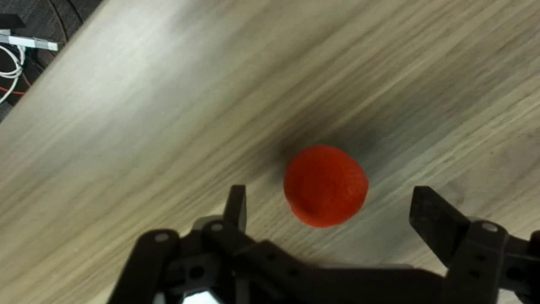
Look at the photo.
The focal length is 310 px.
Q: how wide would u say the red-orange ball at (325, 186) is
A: 4.2 centimeters
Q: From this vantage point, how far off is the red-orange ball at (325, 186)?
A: 15.2 centimeters
